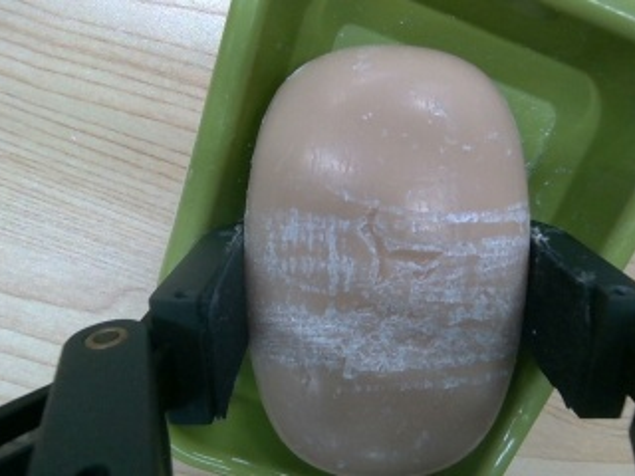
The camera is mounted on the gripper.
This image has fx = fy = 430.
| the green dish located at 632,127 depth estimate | 8 cm |
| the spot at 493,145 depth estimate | 7 cm |
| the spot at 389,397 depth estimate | 8 cm |
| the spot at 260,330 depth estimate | 8 cm |
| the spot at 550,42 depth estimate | 9 cm |
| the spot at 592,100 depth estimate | 9 cm |
